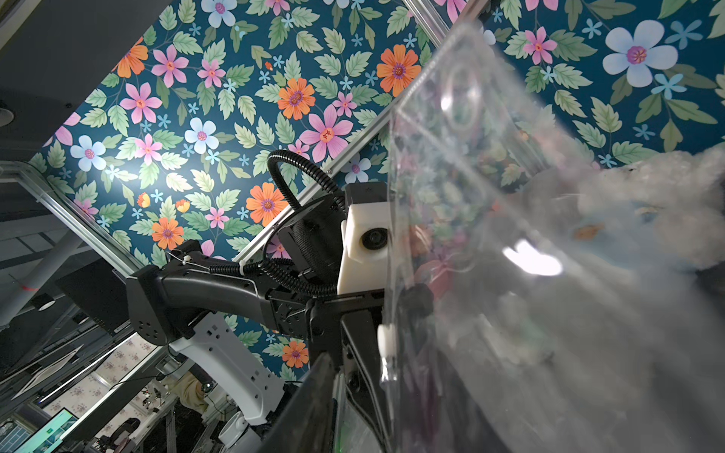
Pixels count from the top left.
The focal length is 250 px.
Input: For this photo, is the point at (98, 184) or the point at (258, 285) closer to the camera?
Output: The point at (258, 285)
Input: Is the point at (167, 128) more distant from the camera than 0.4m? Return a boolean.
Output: True
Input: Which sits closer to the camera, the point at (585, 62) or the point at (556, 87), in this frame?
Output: The point at (585, 62)
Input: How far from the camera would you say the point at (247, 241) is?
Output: Approx. 0.745m
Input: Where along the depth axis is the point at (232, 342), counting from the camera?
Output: Approx. 0.440m
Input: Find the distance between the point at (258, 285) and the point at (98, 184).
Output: Approx. 0.813m
